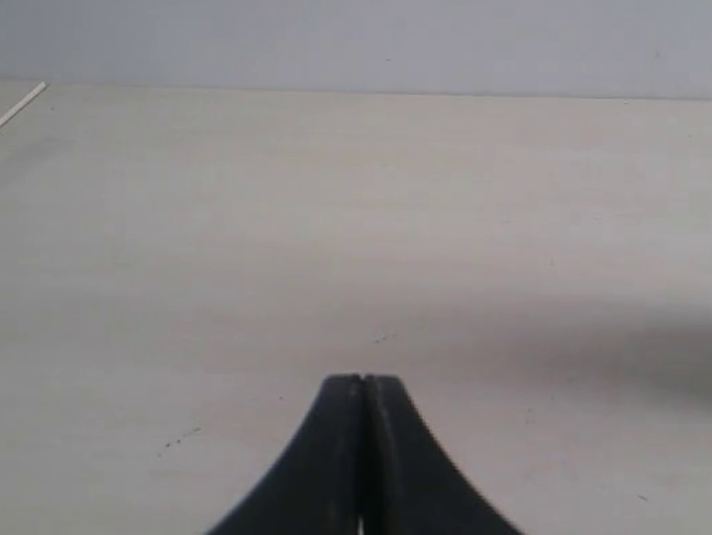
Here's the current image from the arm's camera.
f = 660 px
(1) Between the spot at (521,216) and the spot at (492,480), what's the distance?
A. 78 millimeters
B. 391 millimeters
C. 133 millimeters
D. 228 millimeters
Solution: D
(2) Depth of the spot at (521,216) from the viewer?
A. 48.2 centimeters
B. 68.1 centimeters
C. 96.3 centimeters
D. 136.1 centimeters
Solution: A
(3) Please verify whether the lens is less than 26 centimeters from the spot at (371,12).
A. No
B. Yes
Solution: A
